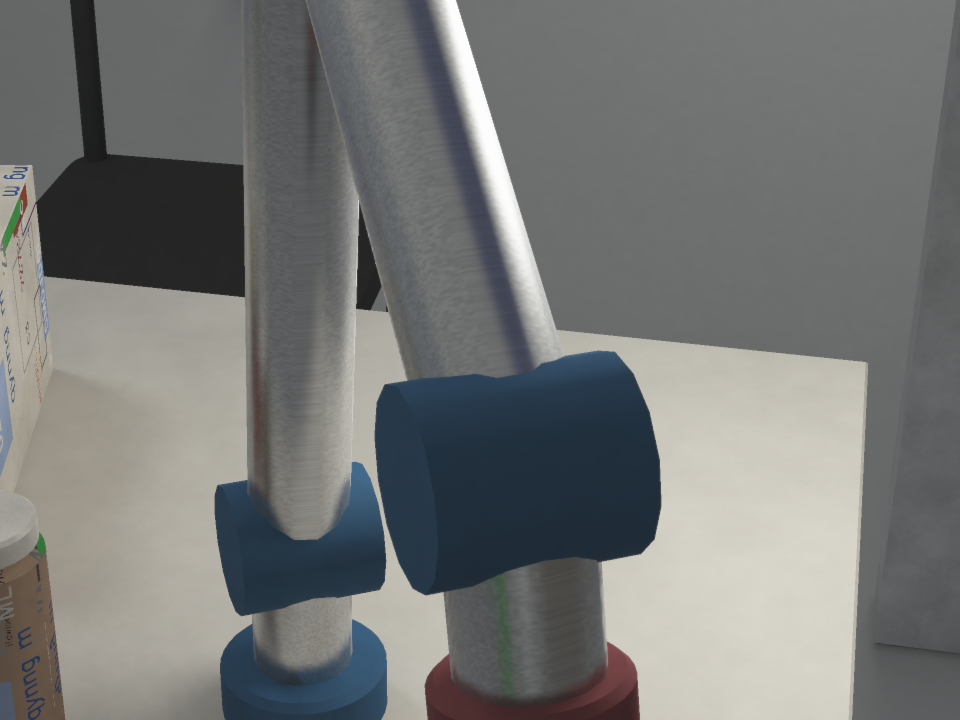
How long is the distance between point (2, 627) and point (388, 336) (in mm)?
527

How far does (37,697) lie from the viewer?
3.161ft

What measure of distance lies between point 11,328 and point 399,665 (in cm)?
34.1

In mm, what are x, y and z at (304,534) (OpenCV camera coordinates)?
(-86, 86, 960)

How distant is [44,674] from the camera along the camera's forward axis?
0.963 meters

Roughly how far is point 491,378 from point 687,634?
21.16 inches

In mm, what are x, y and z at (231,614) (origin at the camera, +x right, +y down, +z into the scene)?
(-142, 145, 1119)

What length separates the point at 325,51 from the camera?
0.678 m

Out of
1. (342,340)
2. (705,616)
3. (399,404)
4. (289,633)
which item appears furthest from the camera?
(705,616)

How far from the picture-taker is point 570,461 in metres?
0.591

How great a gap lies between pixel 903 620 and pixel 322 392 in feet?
5.072

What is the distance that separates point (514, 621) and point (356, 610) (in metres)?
0.526

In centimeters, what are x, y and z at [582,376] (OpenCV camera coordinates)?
(3.2, 0.5, 60.7)

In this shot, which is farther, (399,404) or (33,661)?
(33,661)

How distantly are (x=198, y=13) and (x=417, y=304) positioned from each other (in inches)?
148.63

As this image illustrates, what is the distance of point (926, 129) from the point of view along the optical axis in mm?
3756

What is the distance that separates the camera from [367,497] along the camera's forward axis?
0.977m

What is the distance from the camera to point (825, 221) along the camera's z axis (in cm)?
338.5

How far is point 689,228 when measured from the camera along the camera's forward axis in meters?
3.352

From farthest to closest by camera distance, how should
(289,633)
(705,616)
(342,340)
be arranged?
(705,616), (289,633), (342,340)

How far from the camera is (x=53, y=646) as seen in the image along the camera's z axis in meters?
0.969

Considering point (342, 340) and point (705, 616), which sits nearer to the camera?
point (342, 340)
